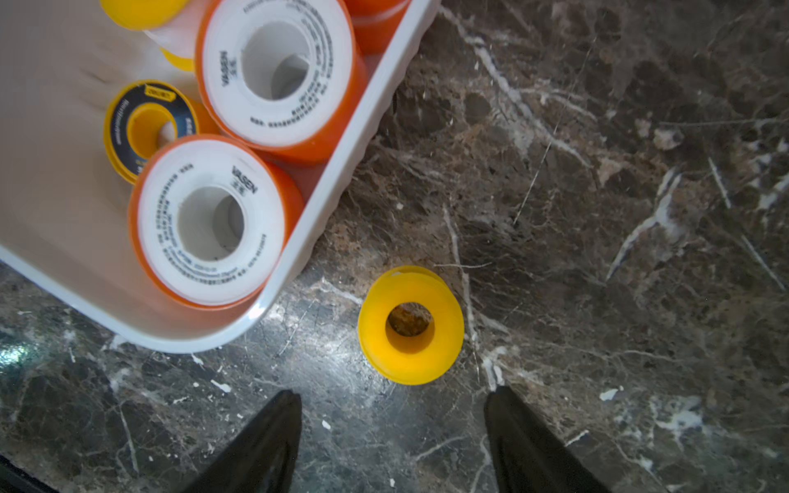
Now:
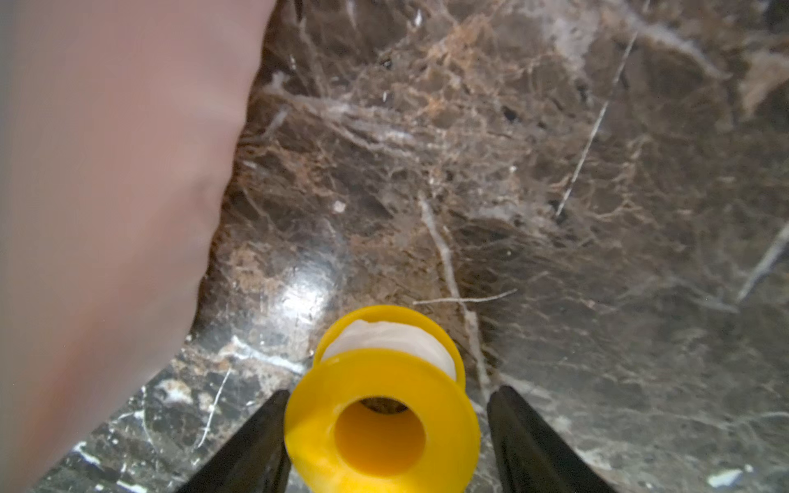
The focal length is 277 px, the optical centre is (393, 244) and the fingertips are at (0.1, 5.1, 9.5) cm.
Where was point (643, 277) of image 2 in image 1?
[558, 262]
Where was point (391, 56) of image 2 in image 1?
[436, 136]
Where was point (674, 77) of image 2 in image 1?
[568, 164]
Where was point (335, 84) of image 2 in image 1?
[407, 145]
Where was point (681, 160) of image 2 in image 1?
[573, 202]
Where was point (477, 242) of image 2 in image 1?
[471, 233]
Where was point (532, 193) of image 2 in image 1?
[501, 210]
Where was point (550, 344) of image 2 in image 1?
[508, 297]
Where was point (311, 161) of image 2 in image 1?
[388, 180]
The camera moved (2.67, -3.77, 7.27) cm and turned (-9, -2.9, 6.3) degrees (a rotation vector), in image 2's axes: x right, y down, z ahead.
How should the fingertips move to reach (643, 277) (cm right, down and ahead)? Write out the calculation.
Same point in image 1: (558, 262)
Lens distortion: small
Corrected for the turn = (558, 262) rotated by (9, 2.9, -6.3) degrees = (578, 199)
Parallax in y = 199 - 277 = -78 px
Pixels from centre = 199 - 244 = -45 px
Depth = (focal length × move down - pixels from centre × move ahead) / parallax = (277 × (-3.77) - (-45) × 7.27) / (-78) = (-1044.29 - (-327.15)) / (-78) = -717.14 / (-78) = 9.2 cm
Right of the camera = (x - centre x) × depth / focal length = (643 - 393) × 9.2 / 277 = 8.3 cm
Down from the camera = (y - centre y) × depth / focal length = (277 - 244) × 9.2 / 277 = 1.1 cm
Offset = (right, down, depth) - fingertips = (8.3, 1.1, 9.2) - (0.1, 5.1, 9.5) = (8.2, -4.0, -0.3) cm
Between the fingers? no
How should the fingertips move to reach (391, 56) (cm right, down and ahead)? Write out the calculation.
Same point in image 1: (436, 136)
Lens distortion: small
Corrected for the turn = (436, 136) rotated by (9, 2.9, -6.3) degrees = (439, 76)
Parallax in x = 439 - 391 = 48 px
Pixels from centre = 439 - 393 = 46 px
Depth = (focal length × move right - pixels from centre × move ahead) / parallax = (277 × 2.67 - 46 × 7.27) / 48 = (739.59 - 334.42) / 48 = 405.17 / 48 = 8.4 cm
Right of the camera ≈ -0.1 cm
Down from the camera ≈ -5.4 cm
Offset = (right, down, depth) - fingertips = (-0.1, -5.4, 8.4) - (0.1, 5.1, 9.5) = (-0.2, -10.5, -1.1) cm
Between the fingers? no
